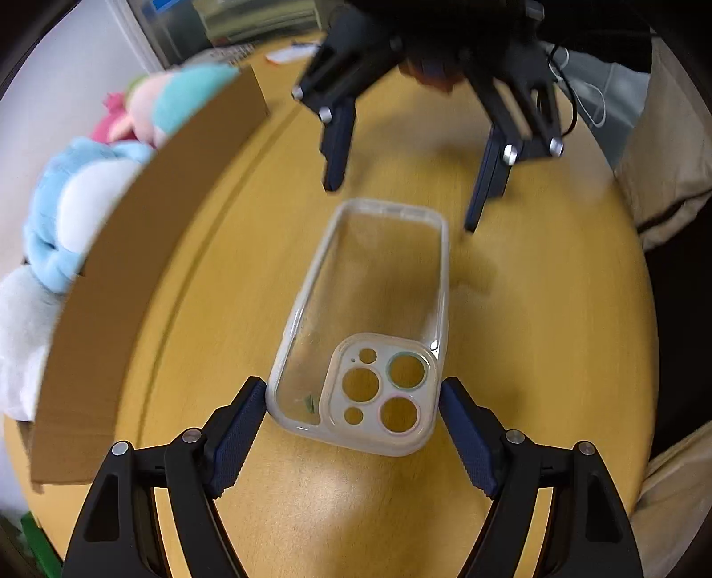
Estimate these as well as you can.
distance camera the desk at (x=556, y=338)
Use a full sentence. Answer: The desk at (x=556, y=338) sits 15.0 centimeters from the camera.
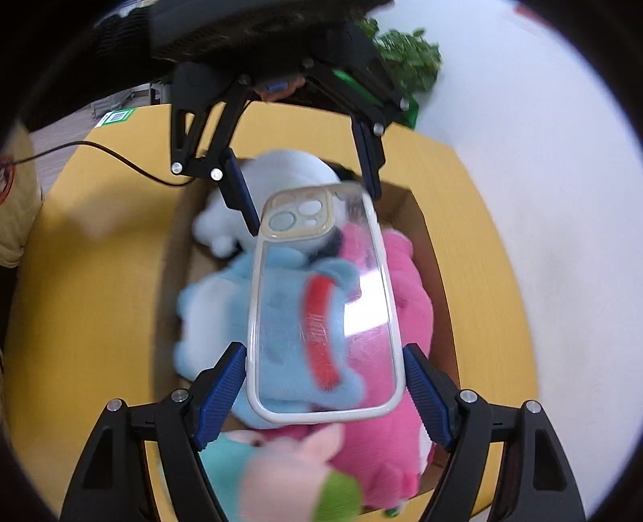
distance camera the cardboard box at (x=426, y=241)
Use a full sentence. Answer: The cardboard box at (x=426, y=241) sits 40.8 centimeters from the camera.
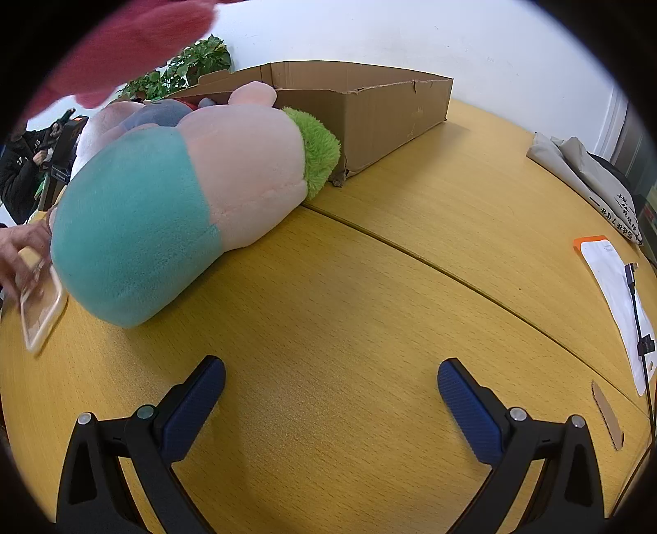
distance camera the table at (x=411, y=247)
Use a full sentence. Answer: The table at (x=411, y=247) sits 16.1 centimeters from the camera.
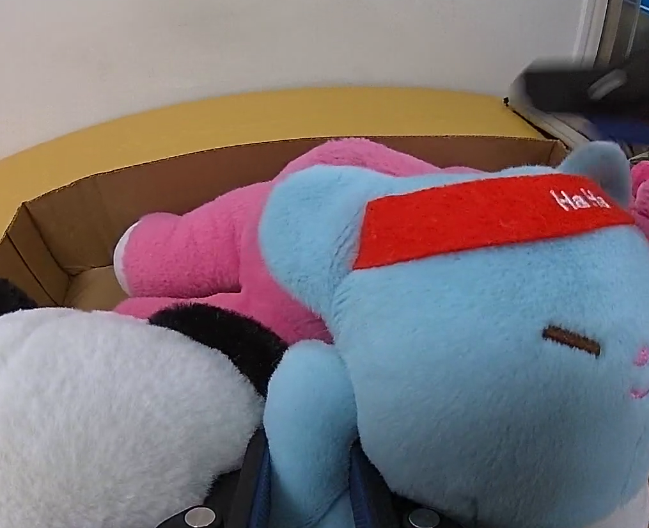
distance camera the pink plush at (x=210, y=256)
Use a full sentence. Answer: The pink plush at (x=210, y=256) sits 18.7 centimeters from the camera.
